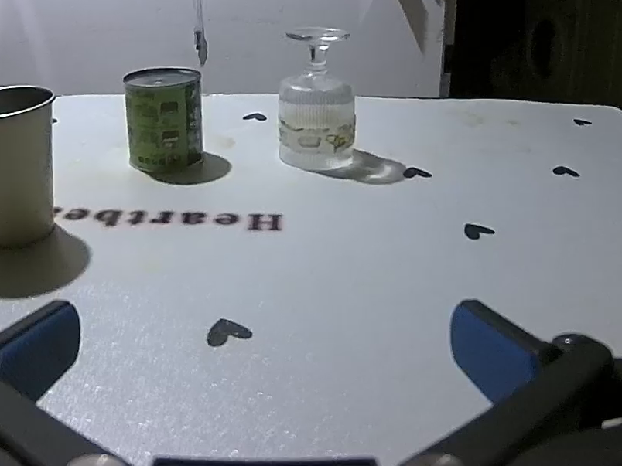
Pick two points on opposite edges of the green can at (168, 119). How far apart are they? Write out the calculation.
Physical span: about 6.7 cm
Edges: (126, 121), (201, 119)
Apparent span = sqrt((201 - 126)^2 + (121 - 119)^2) = 75 px
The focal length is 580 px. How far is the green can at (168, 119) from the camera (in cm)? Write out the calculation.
Distance = focal length * physical span / apparent span = 580 * 6.7 / 75 = 51.8 cm
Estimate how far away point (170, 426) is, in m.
0.240
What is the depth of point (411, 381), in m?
0.268
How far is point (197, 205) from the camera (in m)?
0.449
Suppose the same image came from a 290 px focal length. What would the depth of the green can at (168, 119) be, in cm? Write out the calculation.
Distance = focal length * physical span / apparent span = 290 * 6.7 / 75 = 25.9 cm
